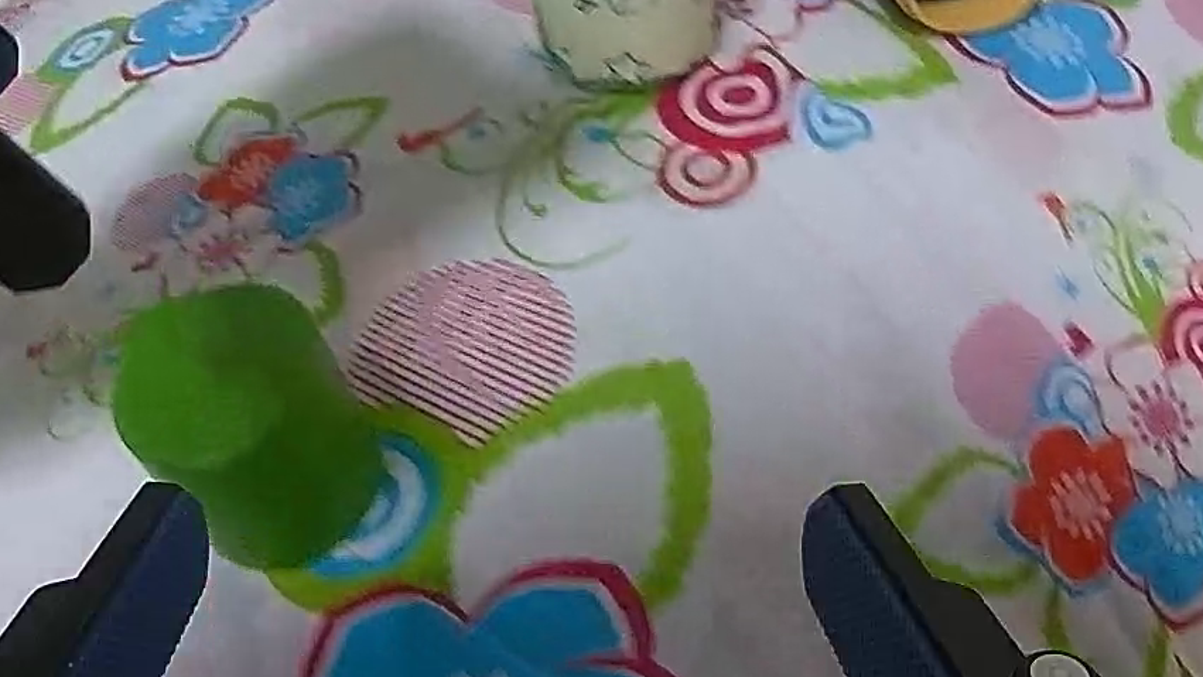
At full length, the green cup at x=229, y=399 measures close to 2.6 in.
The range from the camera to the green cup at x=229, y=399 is 6.6 in.
